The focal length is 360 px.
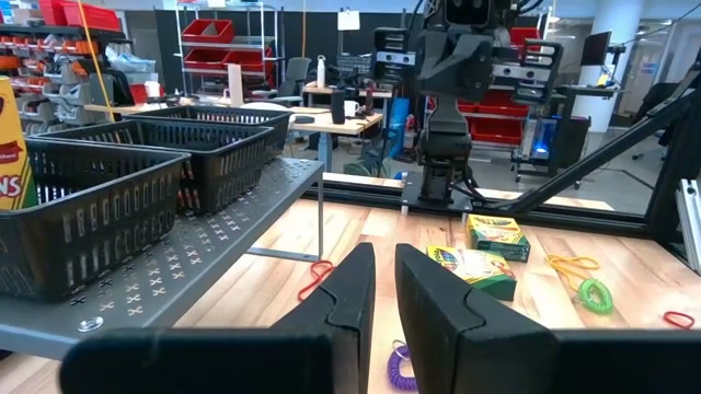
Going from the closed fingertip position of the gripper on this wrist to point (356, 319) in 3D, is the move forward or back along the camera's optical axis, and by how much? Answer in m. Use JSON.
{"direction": "back", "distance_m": 0.047}

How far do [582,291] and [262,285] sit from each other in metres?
0.389

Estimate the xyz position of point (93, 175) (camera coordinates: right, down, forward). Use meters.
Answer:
(-0.186, -0.018, 0.252)

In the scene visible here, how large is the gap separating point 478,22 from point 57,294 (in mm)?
387

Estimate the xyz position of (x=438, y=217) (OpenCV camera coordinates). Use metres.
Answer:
(0.152, 0.030, 0.632)

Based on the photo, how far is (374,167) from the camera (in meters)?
2.308

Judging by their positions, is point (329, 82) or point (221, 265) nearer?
point (221, 265)

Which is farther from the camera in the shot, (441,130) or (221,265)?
(441,130)

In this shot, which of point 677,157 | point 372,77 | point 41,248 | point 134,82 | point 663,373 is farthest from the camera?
point 134,82

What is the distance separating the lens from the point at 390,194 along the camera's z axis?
27.57 inches

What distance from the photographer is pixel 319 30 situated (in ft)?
12.902

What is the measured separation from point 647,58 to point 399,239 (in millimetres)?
4419

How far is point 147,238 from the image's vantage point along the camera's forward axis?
0.217 m

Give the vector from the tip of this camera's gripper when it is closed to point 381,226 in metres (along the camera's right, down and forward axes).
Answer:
(0.037, 0.024, 0.480)

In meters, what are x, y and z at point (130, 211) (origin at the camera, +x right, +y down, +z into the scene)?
(-0.122, 0.006, 0.194)

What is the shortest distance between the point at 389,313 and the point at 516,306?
0.486ft

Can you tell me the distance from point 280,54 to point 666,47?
12.985 ft

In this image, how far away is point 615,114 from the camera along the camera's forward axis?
3.690m

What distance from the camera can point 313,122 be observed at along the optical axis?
1.944m

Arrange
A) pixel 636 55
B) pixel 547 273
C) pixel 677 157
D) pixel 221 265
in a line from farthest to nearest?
pixel 636 55, pixel 677 157, pixel 547 273, pixel 221 265

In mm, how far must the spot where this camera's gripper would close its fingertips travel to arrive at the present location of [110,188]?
148

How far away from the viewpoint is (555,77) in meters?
0.313

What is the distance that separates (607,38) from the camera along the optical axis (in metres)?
3.112

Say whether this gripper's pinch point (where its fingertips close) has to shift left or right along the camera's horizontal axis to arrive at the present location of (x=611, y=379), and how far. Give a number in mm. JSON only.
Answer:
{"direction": "right", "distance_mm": 16}

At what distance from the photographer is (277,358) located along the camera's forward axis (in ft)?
0.114

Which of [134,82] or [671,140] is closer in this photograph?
[671,140]

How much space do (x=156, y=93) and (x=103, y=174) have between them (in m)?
2.402
